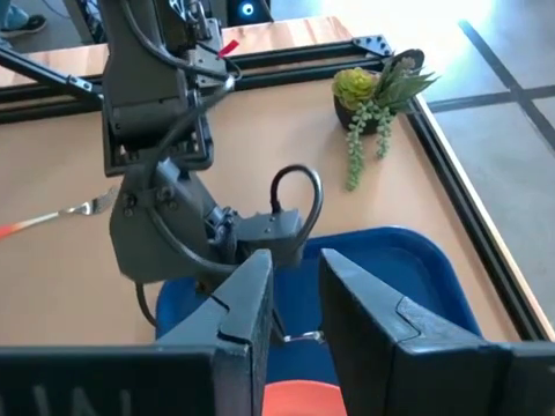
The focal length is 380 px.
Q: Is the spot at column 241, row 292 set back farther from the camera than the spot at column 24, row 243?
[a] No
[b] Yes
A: [a]
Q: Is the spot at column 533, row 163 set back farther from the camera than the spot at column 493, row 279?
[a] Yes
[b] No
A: [a]
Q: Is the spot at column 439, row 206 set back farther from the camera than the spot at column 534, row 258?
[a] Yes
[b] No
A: [b]
